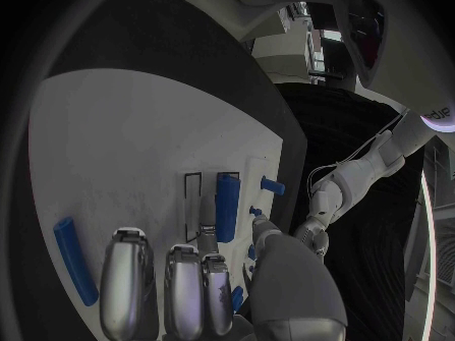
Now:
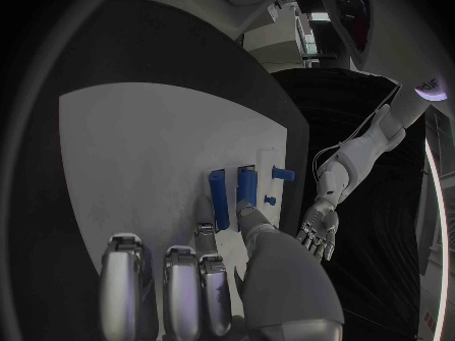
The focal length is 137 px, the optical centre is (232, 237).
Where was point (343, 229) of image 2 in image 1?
[332, 250]
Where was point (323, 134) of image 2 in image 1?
[320, 153]
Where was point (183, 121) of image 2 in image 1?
[159, 114]
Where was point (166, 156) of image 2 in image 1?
[134, 151]
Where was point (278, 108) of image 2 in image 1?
[275, 117]
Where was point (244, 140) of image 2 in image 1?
[232, 144]
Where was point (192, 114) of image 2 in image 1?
[171, 107]
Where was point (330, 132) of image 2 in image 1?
[328, 152]
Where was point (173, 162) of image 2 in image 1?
[141, 159]
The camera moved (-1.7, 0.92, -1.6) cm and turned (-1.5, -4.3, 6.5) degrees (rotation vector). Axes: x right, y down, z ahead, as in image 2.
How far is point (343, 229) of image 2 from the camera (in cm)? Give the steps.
Match in image 1: (332, 250)
Lens distortion: too large to triangulate
Depth ≈ 74.9 cm
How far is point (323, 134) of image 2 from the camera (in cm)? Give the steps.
Match in image 1: (320, 153)
Lens distortion: too large to triangulate
Depth ≈ 89.3 cm
